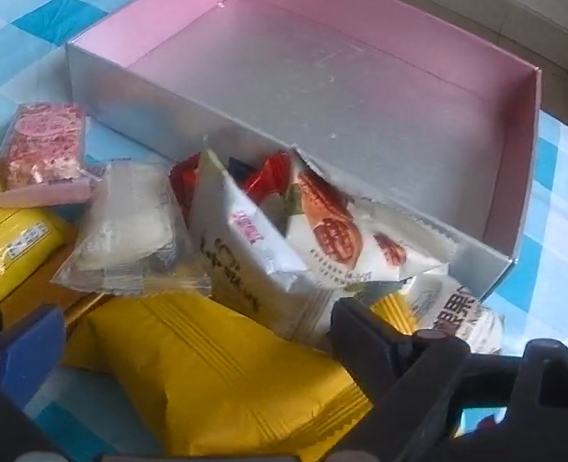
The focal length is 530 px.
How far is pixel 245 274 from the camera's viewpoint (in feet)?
0.593

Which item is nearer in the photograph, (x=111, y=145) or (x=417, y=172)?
(x=111, y=145)

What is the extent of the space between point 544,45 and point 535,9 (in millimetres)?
92

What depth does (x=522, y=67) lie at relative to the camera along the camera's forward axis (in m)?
0.338

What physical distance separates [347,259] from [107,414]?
0.108 meters

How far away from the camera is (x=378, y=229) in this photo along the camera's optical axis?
20.5 centimetres

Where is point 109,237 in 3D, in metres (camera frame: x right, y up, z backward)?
(-0.060, -0.003, -0.177)

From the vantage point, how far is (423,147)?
32.3 centimetres

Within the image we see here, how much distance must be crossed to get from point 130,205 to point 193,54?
0.179 meters

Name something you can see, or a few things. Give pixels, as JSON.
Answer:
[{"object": "large mustard-yellow pillow bag", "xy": [236, 381]}]

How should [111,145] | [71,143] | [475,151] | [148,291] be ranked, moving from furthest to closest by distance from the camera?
[475,151] > [111,145] > [71,143] > [148,291]

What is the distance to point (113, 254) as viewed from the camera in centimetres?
17.2

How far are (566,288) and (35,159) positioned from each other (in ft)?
0.954

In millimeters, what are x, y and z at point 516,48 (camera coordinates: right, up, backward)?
(584, 424, -1151)

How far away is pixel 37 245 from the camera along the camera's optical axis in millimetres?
212

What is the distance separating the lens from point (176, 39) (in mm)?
344

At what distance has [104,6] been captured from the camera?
352 millimetres

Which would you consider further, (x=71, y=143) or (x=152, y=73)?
(x=152, y=73)
